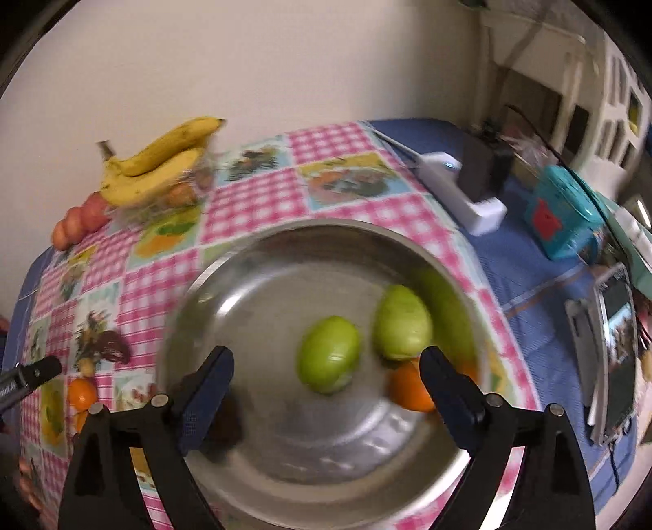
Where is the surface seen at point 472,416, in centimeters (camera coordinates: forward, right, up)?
(6.1, 4.7, -4.3)

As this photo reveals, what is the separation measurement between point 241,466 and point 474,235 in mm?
298

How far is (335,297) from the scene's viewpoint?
20.4 centimetres

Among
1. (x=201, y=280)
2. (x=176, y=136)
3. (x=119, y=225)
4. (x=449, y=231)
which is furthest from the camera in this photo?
(x=119, y=225)

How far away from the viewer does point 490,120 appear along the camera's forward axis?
0.498 ft

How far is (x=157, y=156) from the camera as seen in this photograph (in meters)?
0.265

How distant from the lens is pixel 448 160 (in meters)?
0.257

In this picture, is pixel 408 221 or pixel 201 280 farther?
pixel 408 221

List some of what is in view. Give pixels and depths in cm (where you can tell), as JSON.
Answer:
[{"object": "dark fruit", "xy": [228, 424], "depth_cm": 15.6}, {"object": "black box", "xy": [484, 171], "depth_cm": 18.1}, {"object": "steel bowl", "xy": [261, 277], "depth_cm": 21.5}, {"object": "tablet", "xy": [611, 342]}]

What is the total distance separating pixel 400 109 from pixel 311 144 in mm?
204

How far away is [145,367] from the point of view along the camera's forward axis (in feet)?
0.608

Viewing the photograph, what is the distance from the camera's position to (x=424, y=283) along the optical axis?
18.1 centimetres

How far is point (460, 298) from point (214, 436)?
20.6 cm

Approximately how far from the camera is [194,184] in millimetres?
284

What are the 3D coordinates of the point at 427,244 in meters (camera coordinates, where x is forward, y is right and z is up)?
(0.215, 0.094, 0.033)

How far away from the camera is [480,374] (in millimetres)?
128

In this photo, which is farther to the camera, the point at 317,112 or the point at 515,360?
the point at 317,112

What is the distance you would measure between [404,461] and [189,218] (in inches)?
13.49
